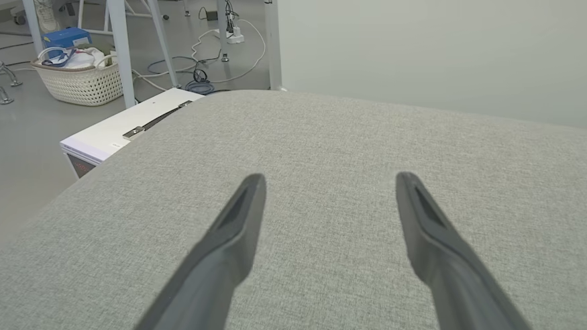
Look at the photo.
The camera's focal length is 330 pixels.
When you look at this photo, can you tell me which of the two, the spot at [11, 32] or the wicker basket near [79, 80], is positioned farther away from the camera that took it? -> That's the spot at [11, 32].
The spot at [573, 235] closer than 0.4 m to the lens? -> yes
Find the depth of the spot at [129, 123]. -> 0.786 m or so.
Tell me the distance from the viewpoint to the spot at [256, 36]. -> About 1.972 m from the camera.
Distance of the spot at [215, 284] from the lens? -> Estimated at 0.071 m.
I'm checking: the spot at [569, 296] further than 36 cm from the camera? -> no
